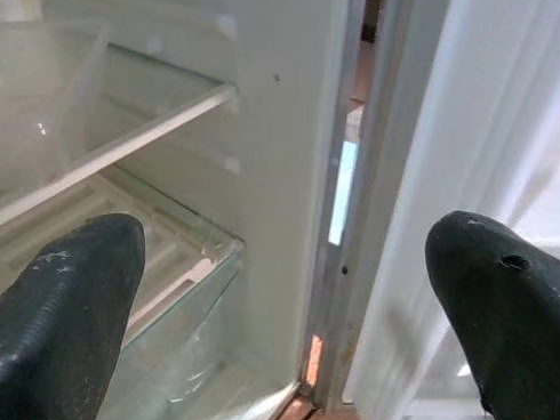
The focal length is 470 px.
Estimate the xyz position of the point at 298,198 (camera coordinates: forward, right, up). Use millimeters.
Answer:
(409, 16, 10)

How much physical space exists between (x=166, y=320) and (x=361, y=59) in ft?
0.955

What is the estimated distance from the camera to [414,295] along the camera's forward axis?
1.206 feet

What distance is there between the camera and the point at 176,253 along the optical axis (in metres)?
0.461

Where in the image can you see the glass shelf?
(86,146)

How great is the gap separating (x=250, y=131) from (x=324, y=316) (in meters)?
0.221

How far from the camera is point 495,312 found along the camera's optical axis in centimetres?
7.9

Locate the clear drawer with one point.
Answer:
(182, 284)

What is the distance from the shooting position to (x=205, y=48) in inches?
14.43

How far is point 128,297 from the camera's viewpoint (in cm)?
9.2

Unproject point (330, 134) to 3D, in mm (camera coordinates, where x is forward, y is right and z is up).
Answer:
(349, 37, 56)

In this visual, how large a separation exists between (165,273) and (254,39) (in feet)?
0.761

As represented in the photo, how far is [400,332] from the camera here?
40.2cm

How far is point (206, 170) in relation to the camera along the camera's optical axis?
463 mm

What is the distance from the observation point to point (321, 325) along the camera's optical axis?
20.25 inches

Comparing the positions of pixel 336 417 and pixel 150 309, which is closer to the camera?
pixel 150 309

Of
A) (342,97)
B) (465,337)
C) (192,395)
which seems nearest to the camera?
(465,337)

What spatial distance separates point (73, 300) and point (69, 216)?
47.6cm

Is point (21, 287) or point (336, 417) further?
point (336, 417)
